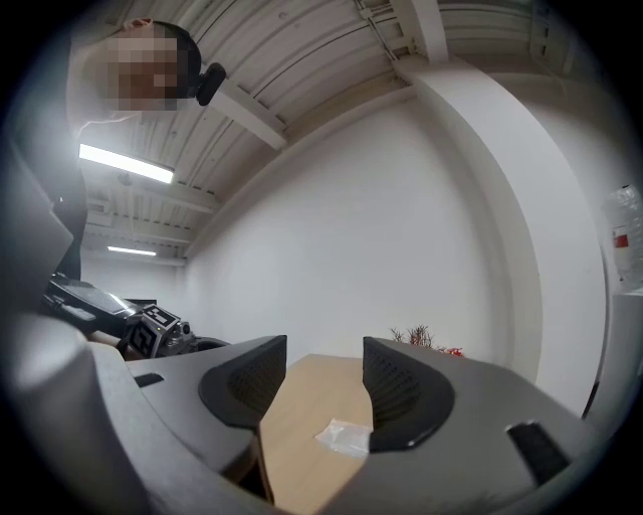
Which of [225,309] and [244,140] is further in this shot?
[225,309]

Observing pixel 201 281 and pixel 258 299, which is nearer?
pixel 258 299

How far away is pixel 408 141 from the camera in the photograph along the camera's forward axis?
87.1cm

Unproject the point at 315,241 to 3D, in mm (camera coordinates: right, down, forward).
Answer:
(-56, -125, 1163)

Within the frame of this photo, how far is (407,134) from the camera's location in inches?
34.45

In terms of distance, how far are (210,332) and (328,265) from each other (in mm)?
2448

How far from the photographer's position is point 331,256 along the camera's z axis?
3.549 feet

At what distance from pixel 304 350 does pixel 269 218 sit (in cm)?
126.8

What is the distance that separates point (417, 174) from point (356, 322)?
105.9cm

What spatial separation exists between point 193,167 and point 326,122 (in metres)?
1.828

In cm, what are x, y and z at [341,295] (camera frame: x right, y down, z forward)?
(12.1, 25.2, 100.7)

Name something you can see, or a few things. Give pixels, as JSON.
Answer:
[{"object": "bag", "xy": [345, 437]}]

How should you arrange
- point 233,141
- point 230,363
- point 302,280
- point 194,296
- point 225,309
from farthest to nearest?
point 194,296 → point 225,309 → point 233,141 → point 302,280 → point 230,363

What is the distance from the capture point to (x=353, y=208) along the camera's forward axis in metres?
1.040

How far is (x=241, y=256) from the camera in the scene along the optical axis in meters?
1.672

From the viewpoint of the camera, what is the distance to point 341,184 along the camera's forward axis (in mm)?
1111

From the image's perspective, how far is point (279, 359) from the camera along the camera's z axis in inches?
3.75

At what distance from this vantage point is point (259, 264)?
148.1 cm
